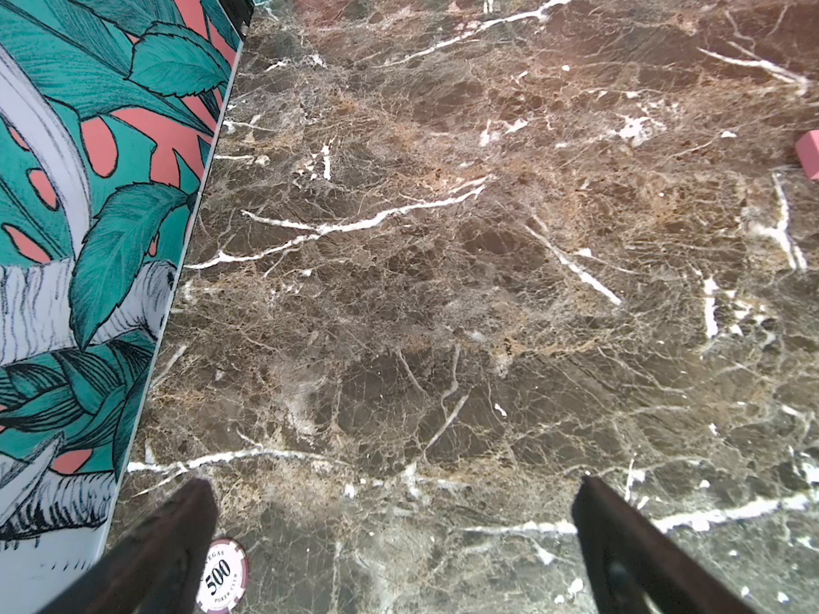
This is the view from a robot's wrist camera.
Measured from the fingertips, the poker chip is 237 millimeters away.
